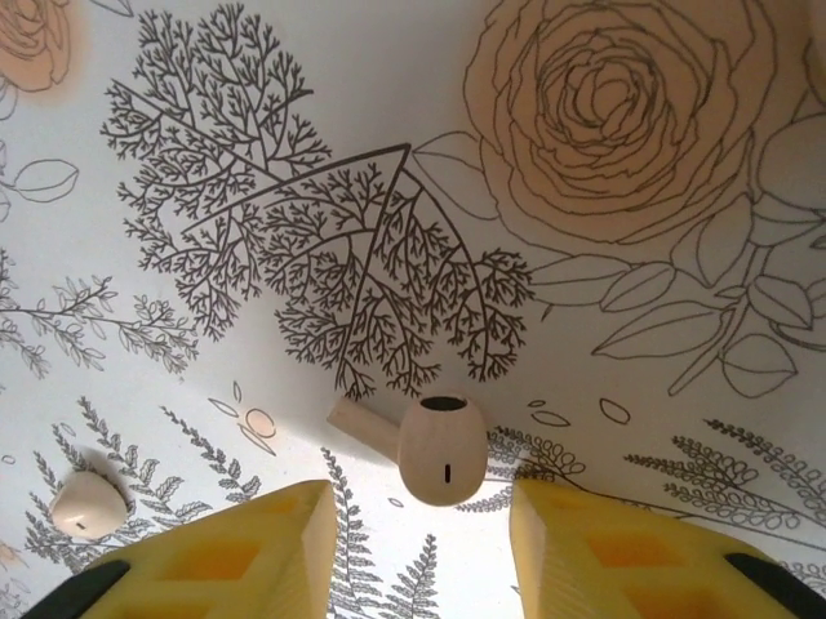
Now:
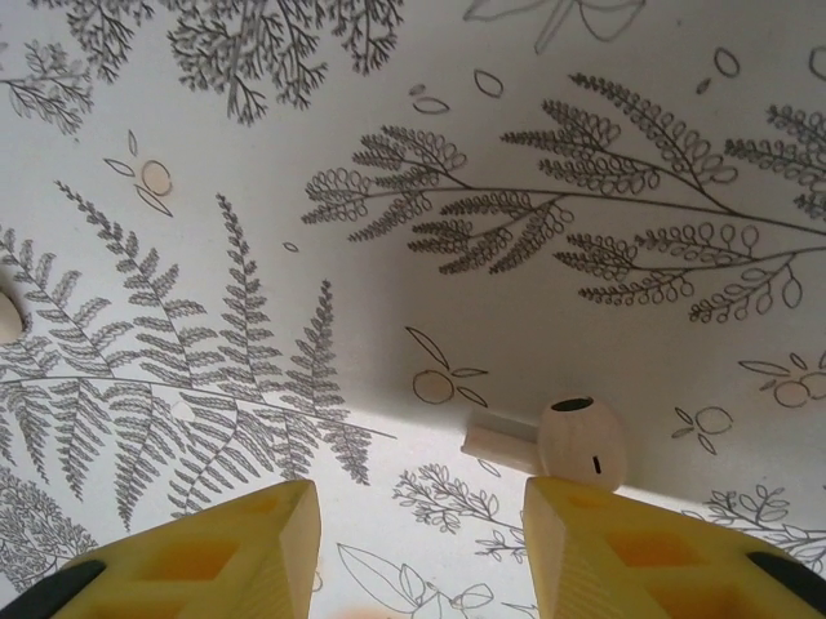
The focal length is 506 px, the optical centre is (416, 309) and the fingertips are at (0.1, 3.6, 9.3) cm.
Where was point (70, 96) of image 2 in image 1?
[176, 343]
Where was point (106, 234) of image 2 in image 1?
[209, 456]
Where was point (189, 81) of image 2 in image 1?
[295, 354]
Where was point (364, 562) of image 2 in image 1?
out of view
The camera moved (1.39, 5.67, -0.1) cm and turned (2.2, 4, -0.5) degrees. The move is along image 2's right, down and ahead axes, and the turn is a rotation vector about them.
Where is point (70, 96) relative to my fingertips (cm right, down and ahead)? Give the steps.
In image 1: (176, 343)
Lens distortion: small
With the camera's turn undone = (176, 343) rotated by (-2.2, -4, 0.5) degrees = (130, 362)
Shift in y = 362 - 96 = 266 px
Pixels from centre = 362 - 309 = 53 px
Depth = (focal length * move down - pixels from centre * move ahead) / shift = (506 * 5.67 - 53 * (-0.1)) / 266 = (2869.02 - (-5.3)) / 266 = 2874.32 / 266 = 10.8 cm
Right of the camera = (x - centre x) * depth / focal length = (70 - 416) * 10.8 / 506 = -7.4 cm
Down from the camera = (y - centre y) * depth / focal length = (96 - 309) * 10.8 / 506 = -4.5 cm
From the fingertips = (right, down, depth) - fingertips = (-7.4, -4.5, 10.8) - (0.1, 3.6, 9.3) = (-7.5, -8.1, 1.5) cm
Between the fingers? no
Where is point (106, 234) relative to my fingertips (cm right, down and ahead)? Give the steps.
In image 1: (209, 456)
Lens distortion: small
With the camera's turn undone = (209, 456) rotated by (-2.2, -4, 0.5) degrees = (162, 480)
Shift in y = 480 - 234 = 246 px
Pixels from centre = 480 - 309 = 171 px
Depth = (focal length * move down - pixels from centre * move ahead) / shift = (506 * 5.67 - 171 * (-0.1)) / 246 = (2869.02 - (-17.1)) / 246 = 2886.12 / 246 = 11.7 cm
Right of the camera = (x - centre x) * depth / focal length = (106 - 416) * 11.7 / 506 = -7.2 cm
Down from the camera = (y - centre y) * depth / focal length = (234 - 309) * 11.7 / 506 = -1.7 cm
From the fingertips = (right, down, depth) - fingertips = (-7.2, -1.7, 11.7) - (0.1, 3.6, 9.3) = (-7.3, -5.3, 2.4) cm
Between the fingers? no
